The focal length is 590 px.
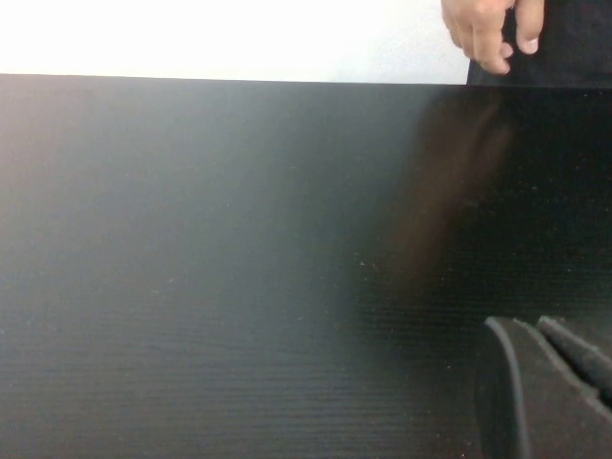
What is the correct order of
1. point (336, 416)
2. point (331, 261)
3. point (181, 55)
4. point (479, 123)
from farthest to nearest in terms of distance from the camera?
point (181, 55), point (479, 123), point (331, 261), point (336, 416)

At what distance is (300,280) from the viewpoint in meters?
0.364

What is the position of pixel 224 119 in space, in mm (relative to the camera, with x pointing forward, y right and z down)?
(523, -71, -96)

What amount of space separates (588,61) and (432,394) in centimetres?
40.5

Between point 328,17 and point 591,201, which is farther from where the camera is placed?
point 328,17

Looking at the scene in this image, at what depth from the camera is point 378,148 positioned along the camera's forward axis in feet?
1.544

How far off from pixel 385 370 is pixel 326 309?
53 mm

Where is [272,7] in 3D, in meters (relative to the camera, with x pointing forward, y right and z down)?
(0.602, -0.033, -0.223)

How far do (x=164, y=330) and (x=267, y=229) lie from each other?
0.333ft

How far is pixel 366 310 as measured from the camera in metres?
0.342

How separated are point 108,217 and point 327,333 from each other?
0.634 feet

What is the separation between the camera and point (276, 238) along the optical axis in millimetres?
396

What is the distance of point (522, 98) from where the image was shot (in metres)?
0.516

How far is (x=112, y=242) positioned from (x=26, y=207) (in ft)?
0.290

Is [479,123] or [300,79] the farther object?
[300,79]

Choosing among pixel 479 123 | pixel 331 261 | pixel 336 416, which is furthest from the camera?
pixel 479 123

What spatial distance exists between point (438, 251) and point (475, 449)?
134mm

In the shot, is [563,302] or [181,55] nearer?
[563,302]

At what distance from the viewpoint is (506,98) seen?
51.8 centimetres

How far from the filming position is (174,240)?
40.3 cm

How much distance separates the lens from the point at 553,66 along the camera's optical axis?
1.873ft

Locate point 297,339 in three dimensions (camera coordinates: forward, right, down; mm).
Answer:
(330, -5, 61)

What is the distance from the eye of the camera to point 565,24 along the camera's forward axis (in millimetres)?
551
